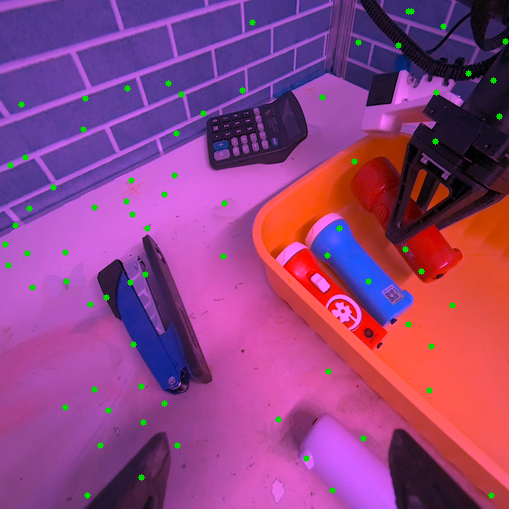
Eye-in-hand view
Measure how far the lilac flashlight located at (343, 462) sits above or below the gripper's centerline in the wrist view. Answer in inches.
Down 4.1 in.
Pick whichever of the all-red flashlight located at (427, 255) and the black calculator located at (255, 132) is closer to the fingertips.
The all-red flashlight.
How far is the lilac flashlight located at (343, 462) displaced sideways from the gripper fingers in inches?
Right 1.7 in.
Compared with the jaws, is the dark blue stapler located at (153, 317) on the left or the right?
Left.
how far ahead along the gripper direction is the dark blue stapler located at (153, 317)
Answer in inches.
5.8 in.
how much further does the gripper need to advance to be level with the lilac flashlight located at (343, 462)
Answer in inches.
2.1 in.
